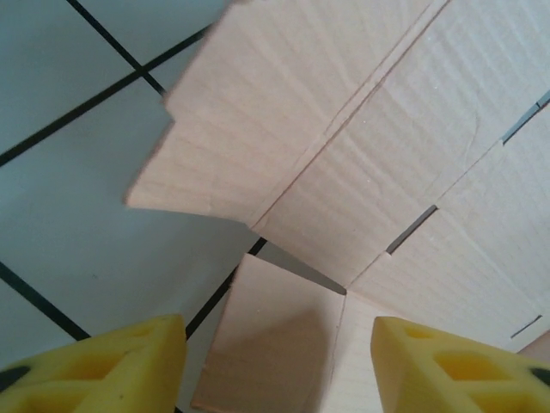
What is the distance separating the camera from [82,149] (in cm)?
14.4

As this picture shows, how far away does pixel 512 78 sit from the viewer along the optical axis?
86 mm

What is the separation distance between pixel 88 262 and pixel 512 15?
6.16 inches

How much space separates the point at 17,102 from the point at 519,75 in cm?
17.6

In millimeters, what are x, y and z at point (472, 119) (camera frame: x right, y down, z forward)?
(52, -24, 89)

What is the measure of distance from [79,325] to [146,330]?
0.066 meters

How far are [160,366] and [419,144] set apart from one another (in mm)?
83

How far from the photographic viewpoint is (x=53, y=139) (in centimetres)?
14.0

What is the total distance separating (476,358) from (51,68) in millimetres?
184

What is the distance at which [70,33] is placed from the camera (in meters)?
0.154

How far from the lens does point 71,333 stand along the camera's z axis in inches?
4.98

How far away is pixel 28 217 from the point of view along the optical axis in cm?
13.0

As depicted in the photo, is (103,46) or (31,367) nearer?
(31,367)

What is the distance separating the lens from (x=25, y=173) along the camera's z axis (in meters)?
0.133

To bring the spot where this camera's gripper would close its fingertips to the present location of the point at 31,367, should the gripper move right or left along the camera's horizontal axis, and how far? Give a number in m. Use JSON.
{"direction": "left", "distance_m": 0.048}

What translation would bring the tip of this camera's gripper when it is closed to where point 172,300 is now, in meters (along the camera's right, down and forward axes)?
(-0.045, 0.005, 0.052)

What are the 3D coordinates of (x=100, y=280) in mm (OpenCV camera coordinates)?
(-69, 29, 135)

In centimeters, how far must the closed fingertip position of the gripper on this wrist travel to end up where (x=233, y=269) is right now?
7.0

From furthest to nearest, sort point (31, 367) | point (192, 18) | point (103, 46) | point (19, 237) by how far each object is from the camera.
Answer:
1. point (192, 18)
2. point (103, 46)
3. point (19, 237)
4. point (31, 367)

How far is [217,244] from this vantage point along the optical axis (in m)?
0.160

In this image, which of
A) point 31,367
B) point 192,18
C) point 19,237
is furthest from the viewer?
point 192,18

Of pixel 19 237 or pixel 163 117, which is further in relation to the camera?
pixel 163 117

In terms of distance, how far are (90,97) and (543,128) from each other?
6.72 inches

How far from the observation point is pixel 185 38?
0.180 meters

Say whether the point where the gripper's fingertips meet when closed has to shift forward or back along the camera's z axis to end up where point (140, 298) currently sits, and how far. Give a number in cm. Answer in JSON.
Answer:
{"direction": "forward", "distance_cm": 4.6}

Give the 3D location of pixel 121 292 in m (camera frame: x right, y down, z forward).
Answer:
(-0.062, 0.034, 0.137)

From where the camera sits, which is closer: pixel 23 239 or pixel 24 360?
pixel 24 360
